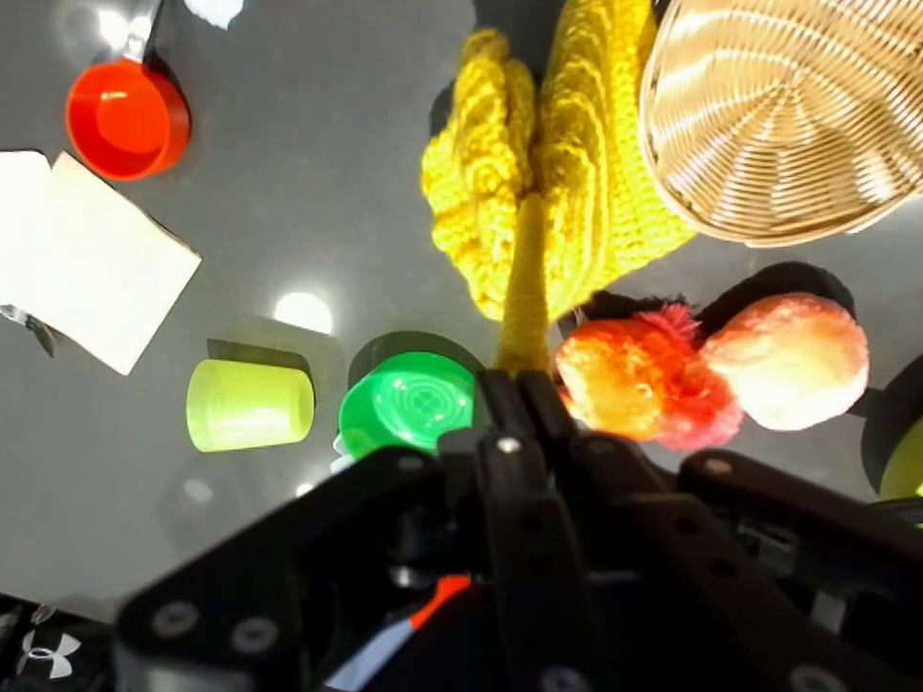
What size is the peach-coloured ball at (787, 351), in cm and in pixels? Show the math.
Actual size ~ 8.1 cm
Opposite edges: (750, 305), (840, 415)
Apparent size = sqrt((840 - 750)**2 + (415 - 305)**2) = 142 px
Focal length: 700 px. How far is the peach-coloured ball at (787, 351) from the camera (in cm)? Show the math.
Distance = focal length * actual size / apparent size = 700 * 8.1 / 142 = 39.9 cm
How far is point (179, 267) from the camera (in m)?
0.56
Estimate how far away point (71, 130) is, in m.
0.47
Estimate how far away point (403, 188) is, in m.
0.48
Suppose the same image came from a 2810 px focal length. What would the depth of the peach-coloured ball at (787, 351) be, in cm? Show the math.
Distance = focal length * actual size / apparent size = 2810 * 8.1 / 142 = 160.3 cm
